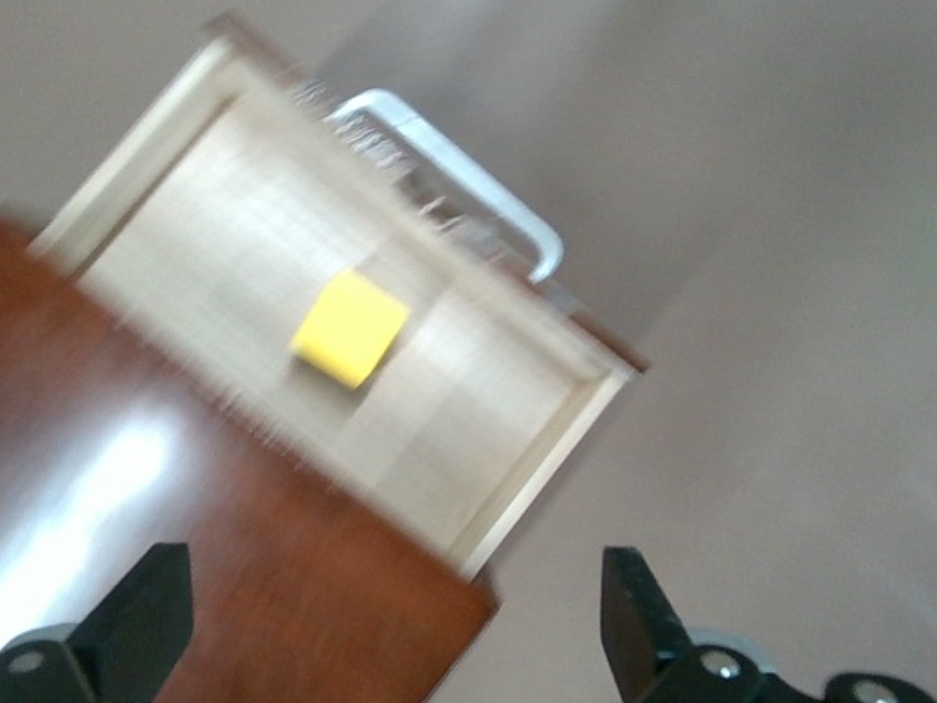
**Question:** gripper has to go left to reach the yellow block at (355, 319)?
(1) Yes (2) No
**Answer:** (1) Yes

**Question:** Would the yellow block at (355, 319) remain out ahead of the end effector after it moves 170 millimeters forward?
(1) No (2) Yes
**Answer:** (2) Yes

